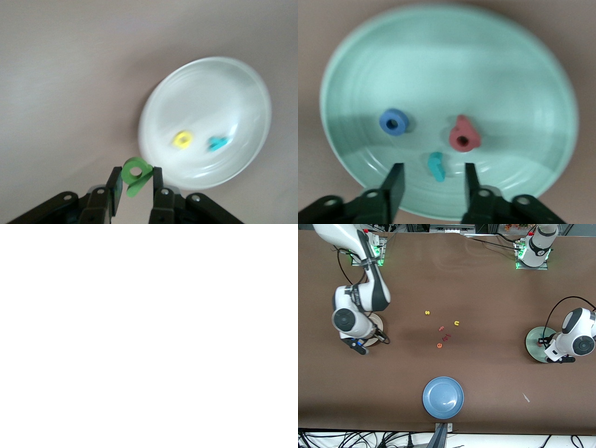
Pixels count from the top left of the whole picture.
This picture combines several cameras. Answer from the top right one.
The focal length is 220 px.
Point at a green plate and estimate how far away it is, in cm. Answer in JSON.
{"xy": [452, 50], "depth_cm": 16.4}
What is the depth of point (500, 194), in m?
0.157
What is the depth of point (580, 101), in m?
0.175
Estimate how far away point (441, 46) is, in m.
0.164
